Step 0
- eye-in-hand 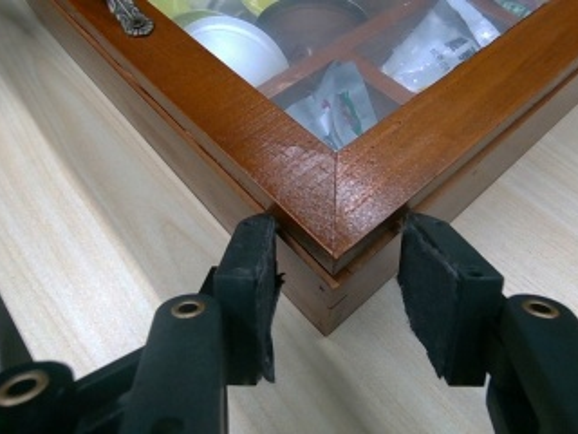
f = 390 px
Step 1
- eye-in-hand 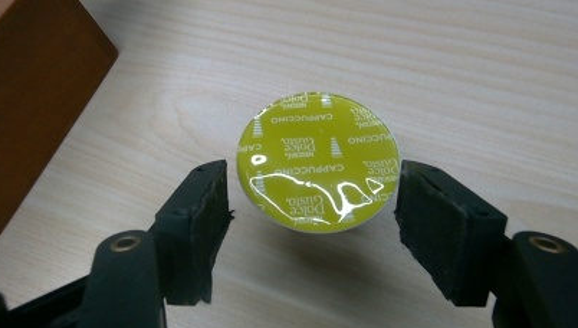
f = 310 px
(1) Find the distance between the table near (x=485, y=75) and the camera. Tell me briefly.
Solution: I'd estimate 0.151 m.
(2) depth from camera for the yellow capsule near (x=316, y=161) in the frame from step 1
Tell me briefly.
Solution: 0.086 m.
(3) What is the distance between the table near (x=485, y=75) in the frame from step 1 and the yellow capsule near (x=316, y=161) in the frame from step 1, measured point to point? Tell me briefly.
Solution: Roughly 0.117 m in a straight line.
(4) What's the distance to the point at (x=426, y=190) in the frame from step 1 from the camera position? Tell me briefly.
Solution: Depth: 0.081 m.
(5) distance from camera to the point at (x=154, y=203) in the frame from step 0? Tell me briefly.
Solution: 0.169 m from the camera.
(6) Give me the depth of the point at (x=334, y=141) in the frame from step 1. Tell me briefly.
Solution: Its depth is about 0.088 m.
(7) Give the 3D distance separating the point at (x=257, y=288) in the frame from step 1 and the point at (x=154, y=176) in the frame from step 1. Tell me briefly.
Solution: About 0.068 m.
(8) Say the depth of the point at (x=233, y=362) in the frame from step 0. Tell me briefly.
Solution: I'd estimate 0.074 m.
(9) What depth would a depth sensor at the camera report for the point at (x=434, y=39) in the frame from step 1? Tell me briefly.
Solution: Close to 0.161 m.
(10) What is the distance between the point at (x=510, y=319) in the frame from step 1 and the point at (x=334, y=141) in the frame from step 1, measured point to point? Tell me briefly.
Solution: Around 0.055 m, point to point.
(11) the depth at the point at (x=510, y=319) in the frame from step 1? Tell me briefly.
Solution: About 0.062 m.
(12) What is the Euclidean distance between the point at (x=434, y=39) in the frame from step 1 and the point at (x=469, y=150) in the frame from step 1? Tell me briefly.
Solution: Around 0.063 m, point to point.
